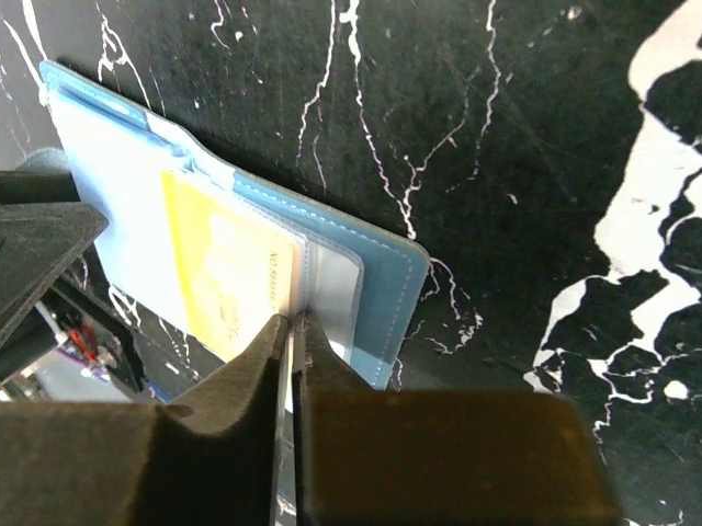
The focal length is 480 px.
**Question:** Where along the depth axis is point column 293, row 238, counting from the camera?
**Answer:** Approximately 13.5 cm

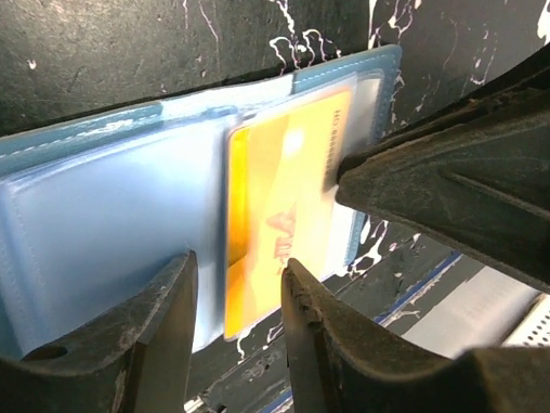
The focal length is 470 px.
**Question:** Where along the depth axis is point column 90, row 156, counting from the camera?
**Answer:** Approximately 11.0 cm

